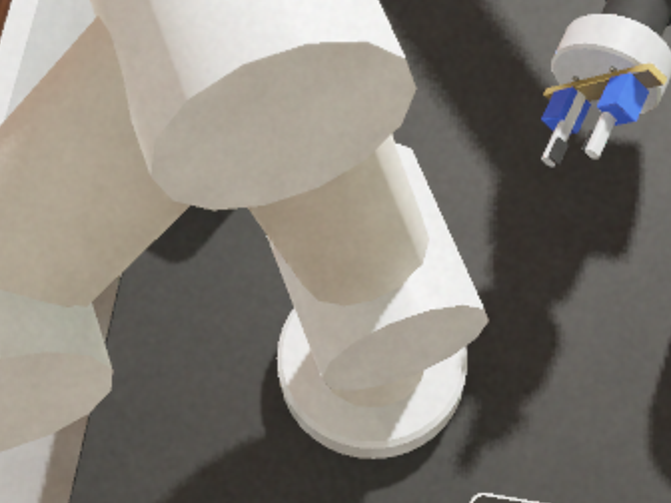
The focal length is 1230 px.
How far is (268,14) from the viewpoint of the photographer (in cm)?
43.0

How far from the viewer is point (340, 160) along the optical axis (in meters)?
0.506

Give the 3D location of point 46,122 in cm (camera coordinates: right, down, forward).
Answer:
(-11.6, -5.2, 48.9)

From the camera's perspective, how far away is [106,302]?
1213 mm

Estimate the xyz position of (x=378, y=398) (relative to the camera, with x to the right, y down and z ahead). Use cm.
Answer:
(3.0, 10.4, 87.0)

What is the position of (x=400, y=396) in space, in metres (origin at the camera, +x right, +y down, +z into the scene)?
(0.046, 0.104, 0.882)

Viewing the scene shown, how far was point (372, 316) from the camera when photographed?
2.291ft

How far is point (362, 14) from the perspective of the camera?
44.7 cm

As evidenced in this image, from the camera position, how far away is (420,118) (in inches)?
40.61

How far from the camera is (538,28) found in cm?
106.6

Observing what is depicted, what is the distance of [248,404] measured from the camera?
930 millimetres

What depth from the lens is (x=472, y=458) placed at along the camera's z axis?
35.72 inches
